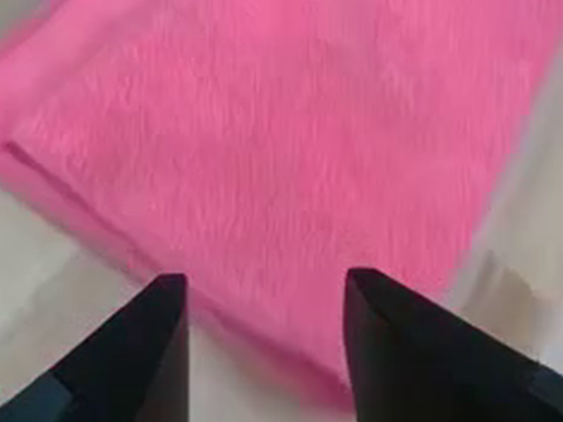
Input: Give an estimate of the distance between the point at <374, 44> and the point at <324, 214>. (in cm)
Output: Between the point at <374, 44> and the point at <324, 214>, the distance is 7.7 cm.
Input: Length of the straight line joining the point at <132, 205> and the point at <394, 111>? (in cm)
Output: Between the point at <132, 205> and the point at <394, 111>, the distance is 10.6 cm.
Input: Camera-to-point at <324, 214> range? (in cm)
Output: The distance between the camera and the point at <324, 214> comes out to 25.2 cm.
